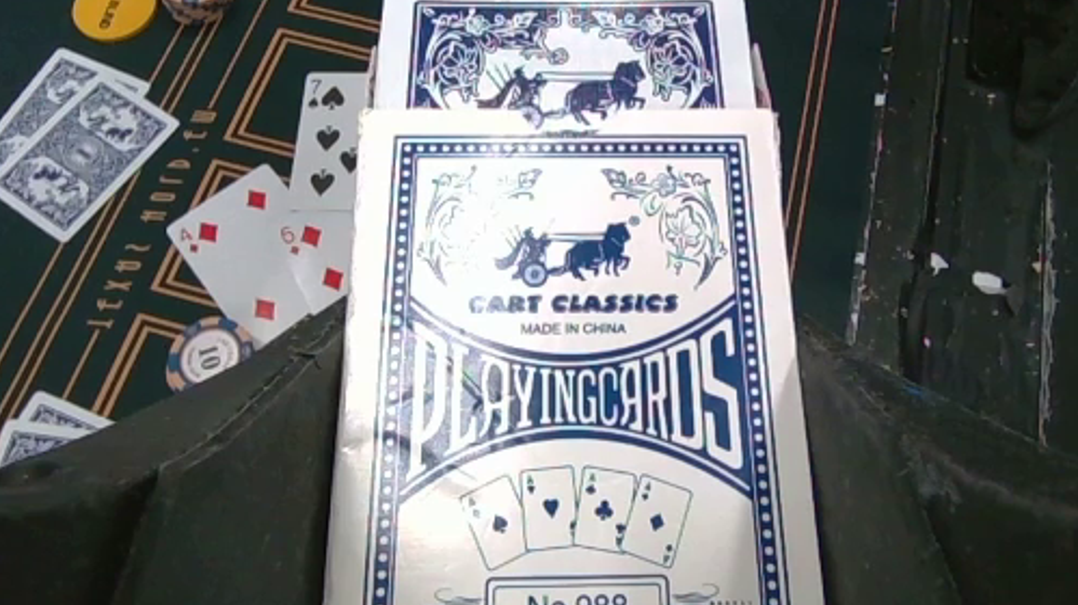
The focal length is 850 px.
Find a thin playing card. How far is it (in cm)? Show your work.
Pixel: (96, 143)
Opposite edges: (22, 214), (139, 98)
Apparent span = √((139 - 22)² + (214 - 98)²) = 165 px
Real span ≈ 8.6 cm
Depth = focal length · real span / apparent span = 850 · 8.6 / 165 = 44.3 cm
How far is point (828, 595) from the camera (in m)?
0.105
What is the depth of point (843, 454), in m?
0.098
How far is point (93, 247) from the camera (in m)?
0.441
